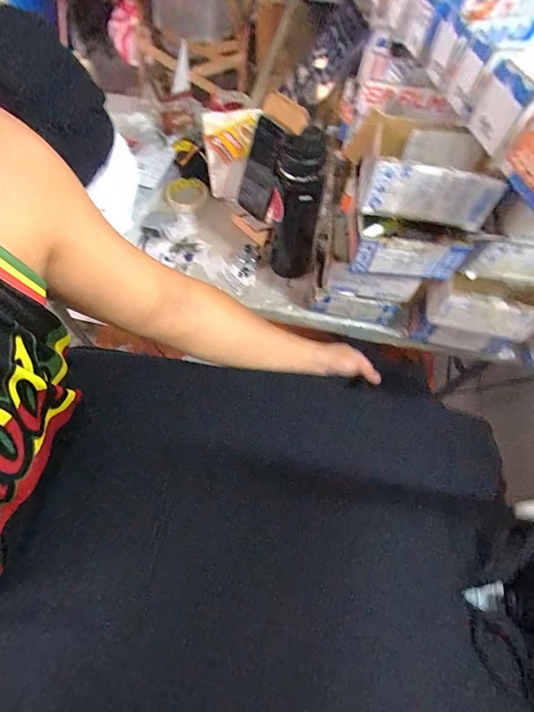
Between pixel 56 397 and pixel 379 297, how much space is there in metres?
0.522

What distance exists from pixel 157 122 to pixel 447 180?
2.926 feet

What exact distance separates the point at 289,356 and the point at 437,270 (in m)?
0.256

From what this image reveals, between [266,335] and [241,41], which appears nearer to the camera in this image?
[266,335]

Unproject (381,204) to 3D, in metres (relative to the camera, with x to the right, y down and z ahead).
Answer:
(0.152, -0.200, 0.464)

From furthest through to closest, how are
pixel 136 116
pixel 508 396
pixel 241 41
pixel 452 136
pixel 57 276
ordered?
pixel 241 41, pixel 136 116, pixel 508 396, pixel 452 136, pixel 57 276

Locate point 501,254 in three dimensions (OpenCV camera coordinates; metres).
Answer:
(0.324, -0.140, 0.485)

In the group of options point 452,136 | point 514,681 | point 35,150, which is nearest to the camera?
point 35,150

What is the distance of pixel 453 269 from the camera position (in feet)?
1.713

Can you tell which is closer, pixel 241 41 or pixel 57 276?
pixel 57 276

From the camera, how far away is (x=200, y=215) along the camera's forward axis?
829 mm

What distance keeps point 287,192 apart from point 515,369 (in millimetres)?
545

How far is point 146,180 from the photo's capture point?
85.1 cm

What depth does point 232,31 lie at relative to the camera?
2.146 metres

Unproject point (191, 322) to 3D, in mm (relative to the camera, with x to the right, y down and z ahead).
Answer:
(-92, -41, 428)

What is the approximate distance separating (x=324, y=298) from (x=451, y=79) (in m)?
0.335

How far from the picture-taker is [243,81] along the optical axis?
225.3 centimetres

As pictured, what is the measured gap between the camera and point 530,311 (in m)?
0.521

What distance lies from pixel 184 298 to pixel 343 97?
1.868 feet

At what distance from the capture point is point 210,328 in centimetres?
44.9

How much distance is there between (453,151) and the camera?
45.6 centimetres

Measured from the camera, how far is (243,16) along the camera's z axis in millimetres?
2009

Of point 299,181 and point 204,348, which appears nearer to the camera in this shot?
point 204,348
